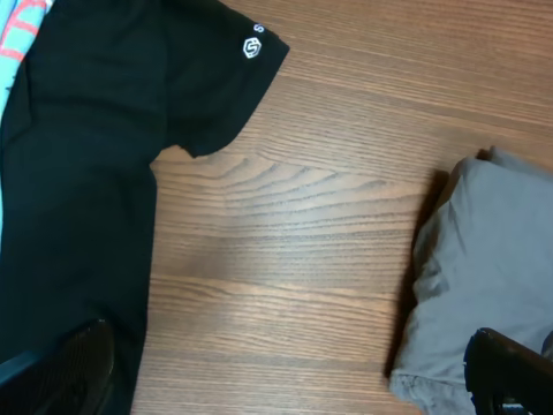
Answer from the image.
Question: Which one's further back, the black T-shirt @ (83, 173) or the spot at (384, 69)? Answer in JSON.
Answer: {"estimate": "spot at (384, 69)"}

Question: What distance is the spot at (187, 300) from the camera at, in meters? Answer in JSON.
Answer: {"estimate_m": 0.362}

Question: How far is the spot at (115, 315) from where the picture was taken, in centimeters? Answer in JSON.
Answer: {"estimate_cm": 33.6}

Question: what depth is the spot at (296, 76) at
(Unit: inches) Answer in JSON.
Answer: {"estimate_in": 15.2}

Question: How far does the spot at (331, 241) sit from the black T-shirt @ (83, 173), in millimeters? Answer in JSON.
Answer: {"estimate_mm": 237}

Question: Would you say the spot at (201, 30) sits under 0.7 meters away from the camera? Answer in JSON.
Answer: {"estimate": true}

